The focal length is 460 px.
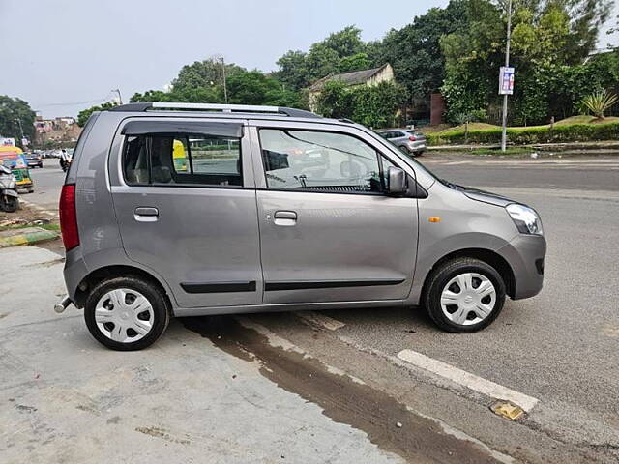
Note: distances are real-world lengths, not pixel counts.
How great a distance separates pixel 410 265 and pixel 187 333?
6.47 ft

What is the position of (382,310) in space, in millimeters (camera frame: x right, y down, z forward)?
(682, 736, 4305)

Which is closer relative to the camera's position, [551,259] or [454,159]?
[551,259]

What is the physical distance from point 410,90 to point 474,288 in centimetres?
4119

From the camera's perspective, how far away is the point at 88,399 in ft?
9.80

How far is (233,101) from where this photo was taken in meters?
48.6

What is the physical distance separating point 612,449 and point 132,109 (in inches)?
150

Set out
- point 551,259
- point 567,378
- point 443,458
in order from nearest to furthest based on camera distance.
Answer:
1. point 443,458
2. point 567,378
3. point 551,259

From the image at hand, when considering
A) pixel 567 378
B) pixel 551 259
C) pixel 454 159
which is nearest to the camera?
pixel 567 378

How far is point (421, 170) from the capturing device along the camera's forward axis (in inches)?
144

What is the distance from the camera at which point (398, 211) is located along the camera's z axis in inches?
139

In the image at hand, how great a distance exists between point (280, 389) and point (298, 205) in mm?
1311

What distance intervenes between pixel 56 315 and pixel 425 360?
3422mm

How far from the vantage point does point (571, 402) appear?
282cm

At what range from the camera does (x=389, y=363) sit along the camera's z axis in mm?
3359

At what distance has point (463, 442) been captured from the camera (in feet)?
8.23

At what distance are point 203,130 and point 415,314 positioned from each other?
8.00 ft

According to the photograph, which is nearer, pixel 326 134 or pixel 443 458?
pixel 443 458

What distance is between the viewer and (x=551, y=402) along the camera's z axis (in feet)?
9.27

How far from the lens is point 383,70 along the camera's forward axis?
161ft

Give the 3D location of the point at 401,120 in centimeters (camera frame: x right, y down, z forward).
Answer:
(836, -1011, 4172)

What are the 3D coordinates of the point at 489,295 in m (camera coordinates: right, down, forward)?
(1.45, 0.51, 3.71)

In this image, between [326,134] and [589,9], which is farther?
[589,9]
